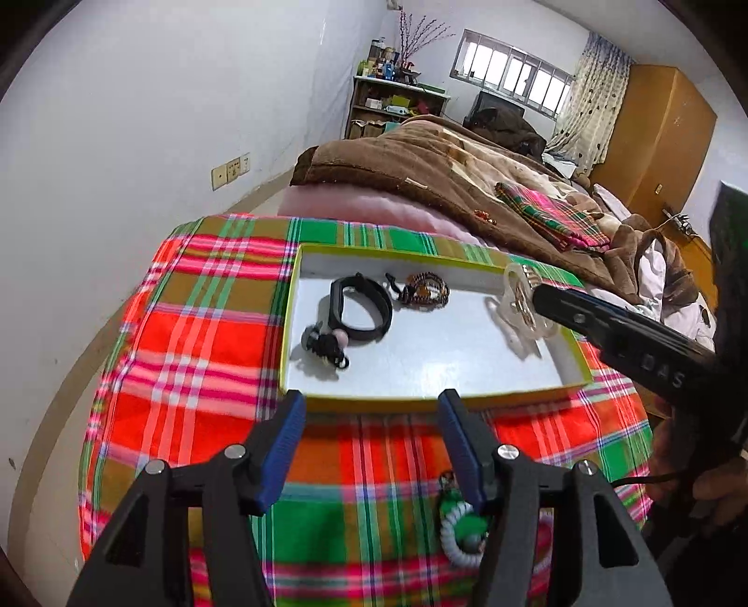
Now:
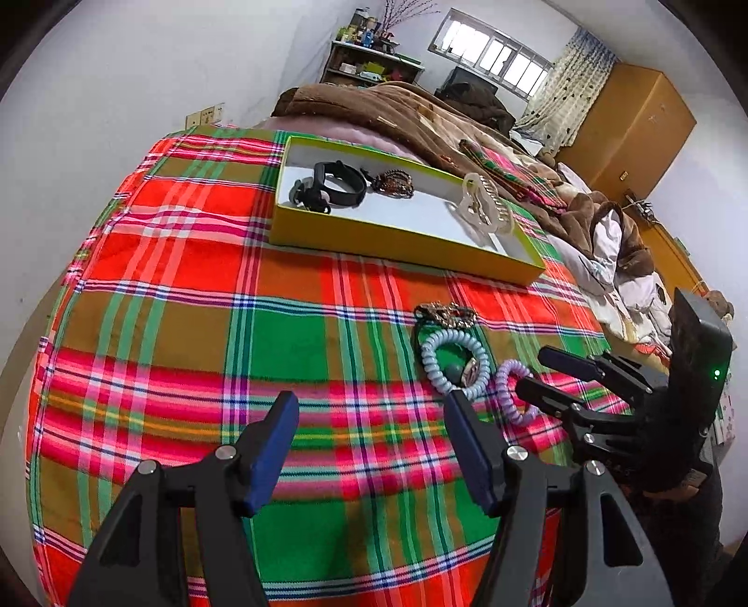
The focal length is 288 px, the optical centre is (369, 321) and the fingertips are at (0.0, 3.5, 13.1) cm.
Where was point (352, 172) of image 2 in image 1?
[374, 287]
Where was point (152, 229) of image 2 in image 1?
[160, 392]
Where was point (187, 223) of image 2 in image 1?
[194, 386]
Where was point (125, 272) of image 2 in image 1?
[142, 444]
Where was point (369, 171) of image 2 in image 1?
[395, 276]
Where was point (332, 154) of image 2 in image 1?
[351, 262]
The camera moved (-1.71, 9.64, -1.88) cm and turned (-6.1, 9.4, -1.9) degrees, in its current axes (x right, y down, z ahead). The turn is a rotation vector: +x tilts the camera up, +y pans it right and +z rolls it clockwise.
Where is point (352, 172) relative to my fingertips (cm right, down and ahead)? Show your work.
Match in image 1: (374, 287)
Lens distortion: too large to triangulate
Estimated depth ≈ 26.5 cm
Right of the camera ≈ -1.7 cm
Down from the camera ≈ -15.2 cm
Offset = (right, down, depth) - fingertips = (-1.7, -15.2, 26.5) - (0.0, 3.5, 13.1) = (-1.7, -18.7, 13.4) cm
If I closed now, would that point be between the fingertips? no
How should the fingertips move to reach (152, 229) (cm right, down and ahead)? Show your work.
Match in image 1: (160, 392)
Lens distortion: too large to triangulate
Estimated depth ≈ 16.1 cm
Right of the camera ≈ -16.1 cm
Down from the camera ≈ -6.8 cm
Offset = (right, down, depth) - fingertips = (-16.1, -6.8, 16.1) - (0.0, 3.5, 13.1) = (-16.1, -10.3, 3.0) cm
If I closed now, would that point be between the fingertips? no
